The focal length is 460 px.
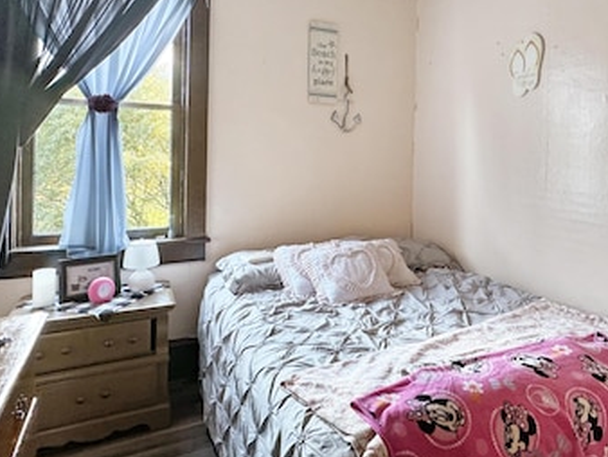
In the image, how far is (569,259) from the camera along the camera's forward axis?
2.13 meters

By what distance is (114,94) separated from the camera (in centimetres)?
263

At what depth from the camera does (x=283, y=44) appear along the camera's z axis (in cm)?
291

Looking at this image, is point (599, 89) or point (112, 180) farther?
point (112, 180)

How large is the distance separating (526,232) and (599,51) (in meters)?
1.03

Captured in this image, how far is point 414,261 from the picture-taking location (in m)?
2.94

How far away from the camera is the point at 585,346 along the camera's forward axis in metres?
1.56

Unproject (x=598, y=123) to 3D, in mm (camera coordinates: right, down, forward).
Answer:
(1375, -482, 1878)

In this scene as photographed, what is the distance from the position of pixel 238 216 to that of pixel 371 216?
0.94 m

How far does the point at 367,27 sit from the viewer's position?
10.0ft

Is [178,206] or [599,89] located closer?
[599,89]

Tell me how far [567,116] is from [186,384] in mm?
2575

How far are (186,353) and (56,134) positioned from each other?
1408 mm

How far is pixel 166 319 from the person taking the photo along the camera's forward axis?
253cm

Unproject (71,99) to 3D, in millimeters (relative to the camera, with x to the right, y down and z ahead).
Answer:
(-1197, -715, 2653)

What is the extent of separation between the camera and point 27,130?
8.19ft

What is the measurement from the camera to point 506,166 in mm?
2473

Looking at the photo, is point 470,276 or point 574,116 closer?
point 574,116

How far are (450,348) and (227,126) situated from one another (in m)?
1.87

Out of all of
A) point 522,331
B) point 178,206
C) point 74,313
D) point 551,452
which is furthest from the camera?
point 178,206

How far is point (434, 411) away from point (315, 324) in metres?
0.88

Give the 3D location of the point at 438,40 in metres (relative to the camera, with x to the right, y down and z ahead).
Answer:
(0.95, -1.33, 2.96)

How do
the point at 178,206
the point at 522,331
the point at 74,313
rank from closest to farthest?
the point at 522,331, the point at 74,313, the point at 178,206
